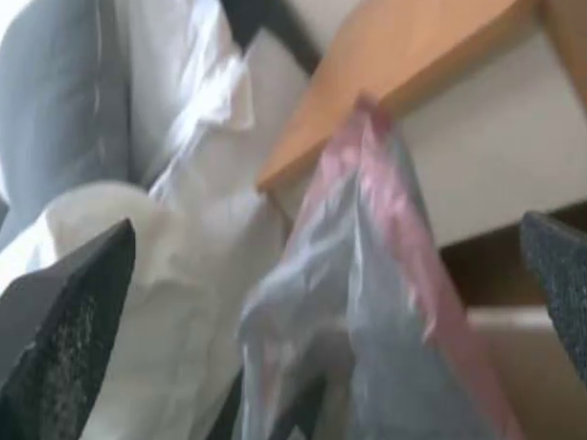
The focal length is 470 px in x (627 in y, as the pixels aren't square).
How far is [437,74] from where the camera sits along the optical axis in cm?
38.8

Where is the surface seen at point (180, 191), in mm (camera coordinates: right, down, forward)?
(-165, -31, 677)

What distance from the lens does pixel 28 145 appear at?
69.8cm

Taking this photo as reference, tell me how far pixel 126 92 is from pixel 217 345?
0.380 meters

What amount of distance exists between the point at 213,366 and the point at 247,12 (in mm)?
489

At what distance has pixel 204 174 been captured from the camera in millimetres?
693

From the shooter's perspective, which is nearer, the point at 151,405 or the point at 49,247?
the point at 49,247

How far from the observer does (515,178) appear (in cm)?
43.6

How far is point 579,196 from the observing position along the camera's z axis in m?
0.415

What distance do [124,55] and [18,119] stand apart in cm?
18.2

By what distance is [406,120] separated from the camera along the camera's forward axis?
0.454 meters

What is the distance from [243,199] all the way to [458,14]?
0.380 metres

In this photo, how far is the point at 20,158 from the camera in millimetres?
716

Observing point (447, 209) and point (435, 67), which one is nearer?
point (435, 67)

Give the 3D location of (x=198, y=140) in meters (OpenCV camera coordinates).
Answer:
(-0.144, -0.091, 0.704)

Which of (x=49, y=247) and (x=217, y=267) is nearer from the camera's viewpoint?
(x=49, y=247)

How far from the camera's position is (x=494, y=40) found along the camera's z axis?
0.351 m

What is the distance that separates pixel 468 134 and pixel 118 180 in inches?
20.84

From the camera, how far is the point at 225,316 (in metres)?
0.627

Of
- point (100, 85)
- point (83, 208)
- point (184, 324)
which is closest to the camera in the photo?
point (83, 208)

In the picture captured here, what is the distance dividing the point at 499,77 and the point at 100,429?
0.468m

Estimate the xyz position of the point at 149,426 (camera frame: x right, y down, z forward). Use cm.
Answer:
(-16.3, 17.6, 52.3)

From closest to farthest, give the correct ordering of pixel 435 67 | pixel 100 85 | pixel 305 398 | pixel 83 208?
pixel 305 398 < pixel 435 67 < pixel 83 208 < pixel 100 85
